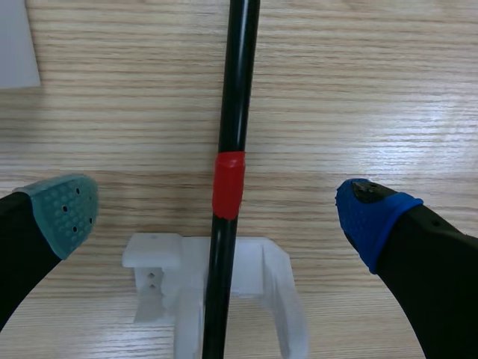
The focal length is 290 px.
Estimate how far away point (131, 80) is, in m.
0.137
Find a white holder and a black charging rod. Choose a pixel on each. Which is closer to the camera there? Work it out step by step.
White holder: pixel (254, 287), depth ≈ 15.9 cm
Black charging rod: pixel (237, 90), depth ≈ 11.9 cm
Comparison: 11.9 < 15.9
Answer: black charging rod
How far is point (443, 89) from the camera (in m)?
0.153
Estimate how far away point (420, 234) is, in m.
0.074
